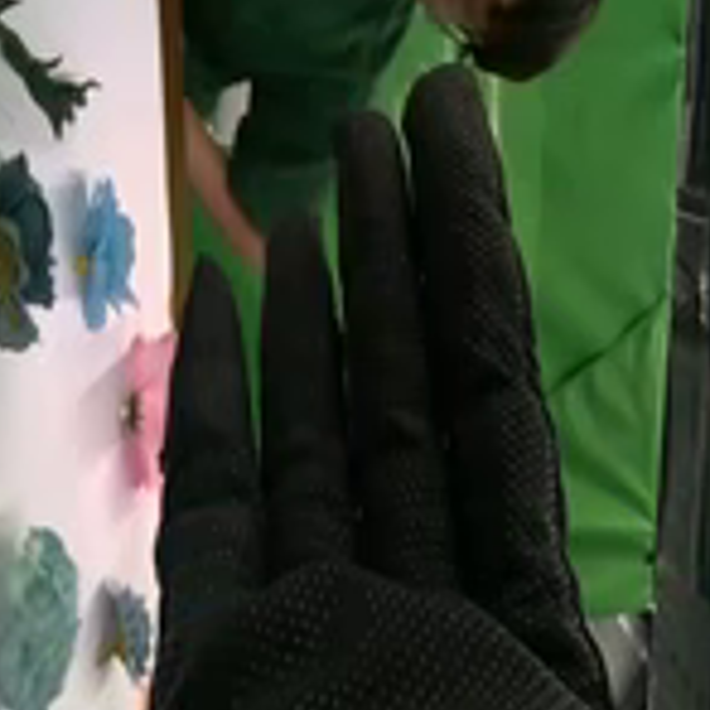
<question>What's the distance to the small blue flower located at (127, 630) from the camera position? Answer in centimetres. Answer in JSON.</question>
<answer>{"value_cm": 30.8}</answer>
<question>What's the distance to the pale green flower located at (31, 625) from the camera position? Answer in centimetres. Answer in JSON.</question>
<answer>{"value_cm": 20.8}</answer>
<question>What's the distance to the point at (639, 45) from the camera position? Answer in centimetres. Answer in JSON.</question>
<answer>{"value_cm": 131.7}</answer>
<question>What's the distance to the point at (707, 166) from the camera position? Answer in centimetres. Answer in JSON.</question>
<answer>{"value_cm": 222.4}</answer>
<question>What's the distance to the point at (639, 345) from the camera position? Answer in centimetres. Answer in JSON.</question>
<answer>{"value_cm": 137.6}</answer>
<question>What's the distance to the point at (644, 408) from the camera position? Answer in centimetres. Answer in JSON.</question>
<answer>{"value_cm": 138.9}</answer>
